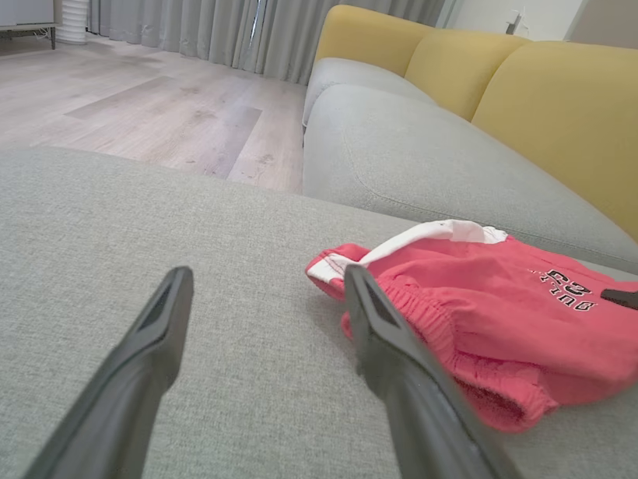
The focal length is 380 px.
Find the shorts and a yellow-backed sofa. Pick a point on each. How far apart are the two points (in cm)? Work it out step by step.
Shorts: at (491, 316), depth ≈ 18.3 cm
Yellow-backed sofa: at (586, 99), depth ≈ 92.4 cm
Difference across the image ≈ 80.8 cm
Depth difference = 92.4 - 18.3 = 74.1 cm
Distance = sqrt(difference across the image^2 + depth difference^2) = sqrt(80.8^2 + 74.1^2) = 109.6 cm
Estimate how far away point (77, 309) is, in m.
0.205
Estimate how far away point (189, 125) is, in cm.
173.2
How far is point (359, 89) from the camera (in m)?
1.362
